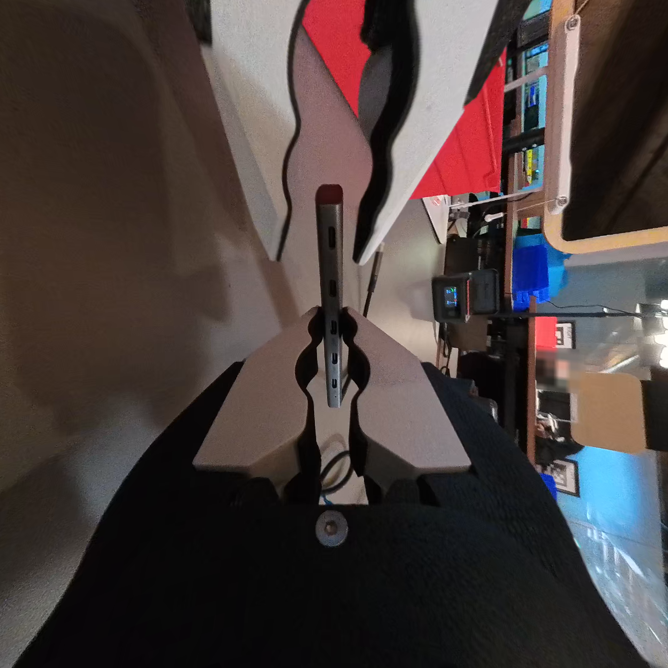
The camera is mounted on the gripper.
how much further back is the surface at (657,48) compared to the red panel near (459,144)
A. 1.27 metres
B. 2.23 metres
B
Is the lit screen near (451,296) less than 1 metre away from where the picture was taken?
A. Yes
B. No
A
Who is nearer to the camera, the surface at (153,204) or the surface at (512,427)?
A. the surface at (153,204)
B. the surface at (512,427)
A
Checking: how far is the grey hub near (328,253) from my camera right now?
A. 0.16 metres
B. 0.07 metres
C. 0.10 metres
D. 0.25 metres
C
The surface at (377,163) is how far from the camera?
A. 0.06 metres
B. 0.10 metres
B
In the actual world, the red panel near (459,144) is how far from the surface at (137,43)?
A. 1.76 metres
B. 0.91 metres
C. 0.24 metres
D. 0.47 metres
C
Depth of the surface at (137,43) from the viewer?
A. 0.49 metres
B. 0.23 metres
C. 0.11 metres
C
